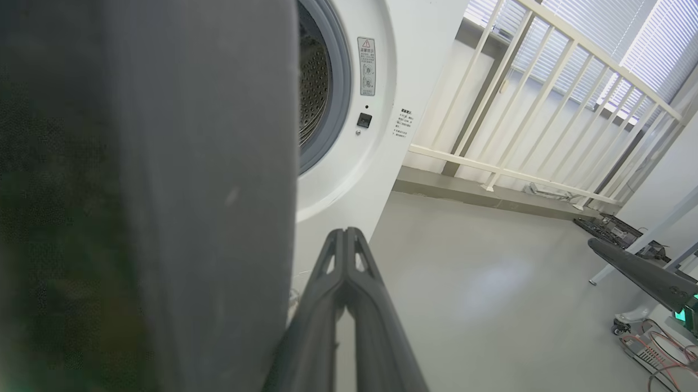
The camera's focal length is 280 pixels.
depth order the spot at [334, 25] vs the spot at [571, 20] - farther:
the spot at [571, 20]
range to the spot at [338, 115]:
432mm
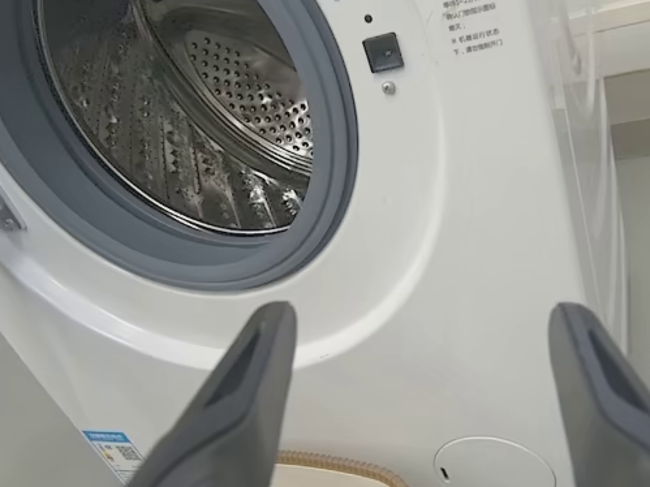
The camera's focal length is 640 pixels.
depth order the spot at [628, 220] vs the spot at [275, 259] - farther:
the spot at [628, 220]
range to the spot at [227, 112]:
755mm
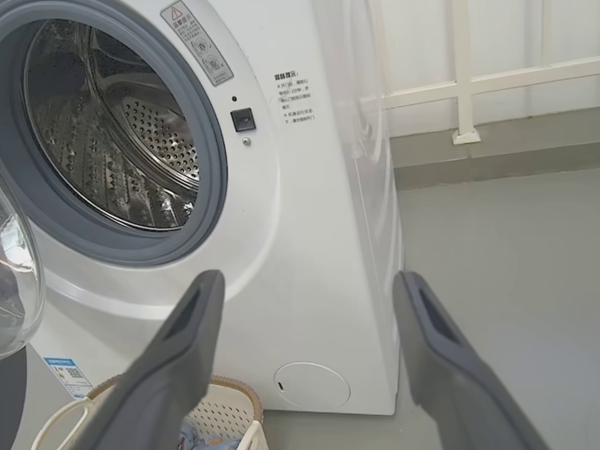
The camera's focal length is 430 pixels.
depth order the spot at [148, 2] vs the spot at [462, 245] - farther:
the spot at [462, 245]
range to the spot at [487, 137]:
1164mm
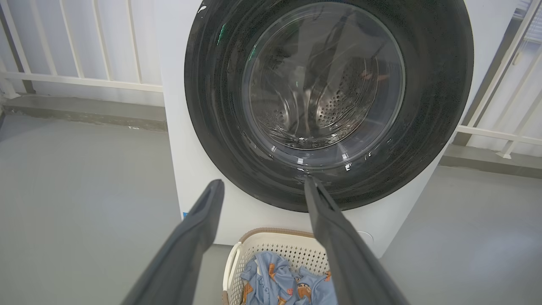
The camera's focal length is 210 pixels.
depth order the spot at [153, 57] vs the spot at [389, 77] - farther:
the spot at [153, 57]
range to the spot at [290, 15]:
326mm
